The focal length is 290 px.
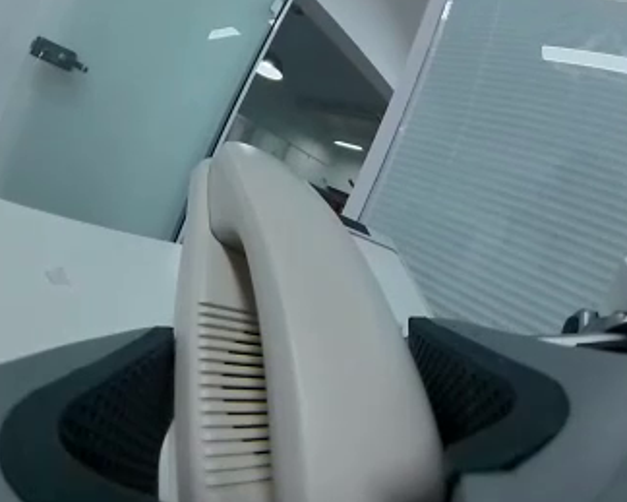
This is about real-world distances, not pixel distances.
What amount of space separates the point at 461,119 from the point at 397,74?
2.05 metres

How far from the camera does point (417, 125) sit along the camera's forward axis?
69.3 centimetres

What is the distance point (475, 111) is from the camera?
1.994 feet

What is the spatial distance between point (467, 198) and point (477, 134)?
0.15 m

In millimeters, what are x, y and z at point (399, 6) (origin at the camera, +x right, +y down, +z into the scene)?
(807, -2027, 1903)

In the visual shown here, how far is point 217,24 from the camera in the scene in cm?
97.7

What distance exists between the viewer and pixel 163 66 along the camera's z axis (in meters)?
0.93

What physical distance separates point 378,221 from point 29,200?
1.27 meters

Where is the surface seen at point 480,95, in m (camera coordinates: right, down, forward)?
(0.420, -0.352, 0.597)

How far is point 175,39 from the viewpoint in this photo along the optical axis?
2.960ft

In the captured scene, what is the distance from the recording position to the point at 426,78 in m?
0.68

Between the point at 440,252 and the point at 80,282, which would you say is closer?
the point at 80,282

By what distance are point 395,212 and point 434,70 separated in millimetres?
403

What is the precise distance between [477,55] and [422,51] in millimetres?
151

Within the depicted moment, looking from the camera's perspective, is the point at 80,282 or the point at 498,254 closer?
the point at 80,282

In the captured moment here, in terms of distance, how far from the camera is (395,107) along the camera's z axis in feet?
2.33

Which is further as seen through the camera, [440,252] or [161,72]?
[161,72]

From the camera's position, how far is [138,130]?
39.42 inches

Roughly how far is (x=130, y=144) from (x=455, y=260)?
3.987ft

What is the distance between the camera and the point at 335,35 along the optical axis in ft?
5.82

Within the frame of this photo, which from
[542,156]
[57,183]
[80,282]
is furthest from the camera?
[57,183]

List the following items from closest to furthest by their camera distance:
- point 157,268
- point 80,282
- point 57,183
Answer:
point 80,282
point 157,268
point 57,183

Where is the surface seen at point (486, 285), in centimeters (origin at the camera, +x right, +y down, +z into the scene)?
(36.3, 8.6, 59.2)
